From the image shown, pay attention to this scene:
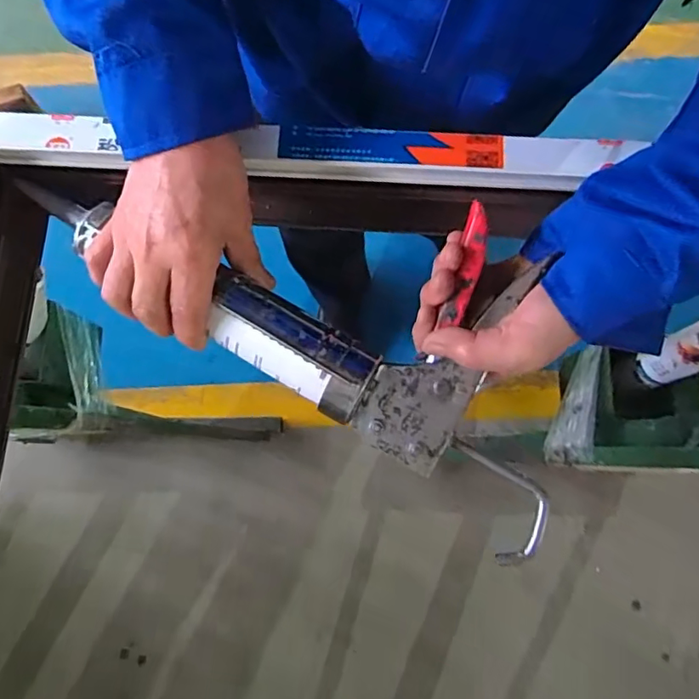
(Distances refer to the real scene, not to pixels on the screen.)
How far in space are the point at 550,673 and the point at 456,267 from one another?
1357mm

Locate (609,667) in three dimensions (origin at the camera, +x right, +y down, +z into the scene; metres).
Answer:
(0.586, 0.717, 1.271)

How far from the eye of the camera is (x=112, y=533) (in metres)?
1.159

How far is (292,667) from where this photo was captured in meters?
1.120

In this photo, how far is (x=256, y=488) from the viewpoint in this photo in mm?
1185

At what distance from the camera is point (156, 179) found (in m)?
0.315

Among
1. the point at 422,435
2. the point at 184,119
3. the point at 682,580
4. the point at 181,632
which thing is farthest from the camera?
the point at 682,580

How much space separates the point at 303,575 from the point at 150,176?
1.015 metres

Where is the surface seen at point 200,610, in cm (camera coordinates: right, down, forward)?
(-30.6, 53.1, 110.7)

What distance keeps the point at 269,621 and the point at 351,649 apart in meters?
0.181

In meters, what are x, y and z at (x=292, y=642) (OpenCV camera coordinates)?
(-0.117, 0.598, 1.120)

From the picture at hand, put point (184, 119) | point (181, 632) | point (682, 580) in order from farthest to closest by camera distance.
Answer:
point (682, 580) > point (181, 632) > point (184, 119)

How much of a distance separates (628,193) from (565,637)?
1.282 meters

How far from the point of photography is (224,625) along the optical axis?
111.0 centimetres

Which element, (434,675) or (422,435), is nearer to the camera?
(422,435)

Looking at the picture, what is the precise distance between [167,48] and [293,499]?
102.3cm

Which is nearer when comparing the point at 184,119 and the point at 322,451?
the point at 184,119

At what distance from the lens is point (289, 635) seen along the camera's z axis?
3.675 ft

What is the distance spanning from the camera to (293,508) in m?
1.180

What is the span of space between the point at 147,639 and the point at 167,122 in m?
1.103

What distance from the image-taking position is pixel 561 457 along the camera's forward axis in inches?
26.04

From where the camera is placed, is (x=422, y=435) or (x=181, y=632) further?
(x=181, y=632)

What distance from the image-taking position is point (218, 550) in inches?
45.05
